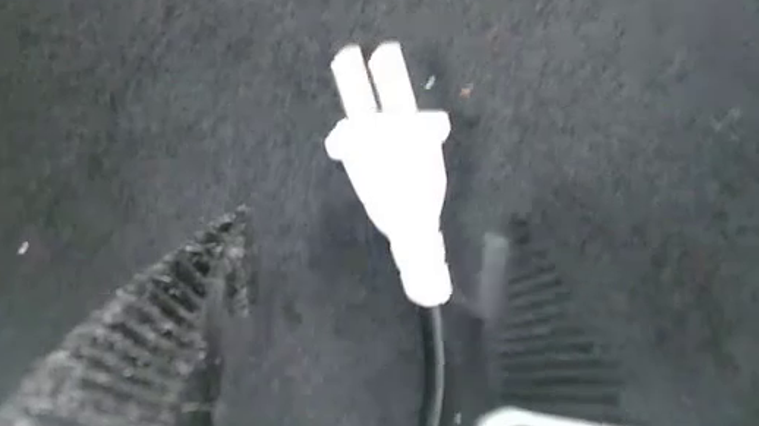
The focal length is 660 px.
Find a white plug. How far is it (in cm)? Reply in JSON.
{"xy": [387, 142], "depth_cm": 13.1}
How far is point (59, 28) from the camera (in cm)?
13.8
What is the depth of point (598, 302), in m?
0.144
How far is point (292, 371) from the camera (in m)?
0.149
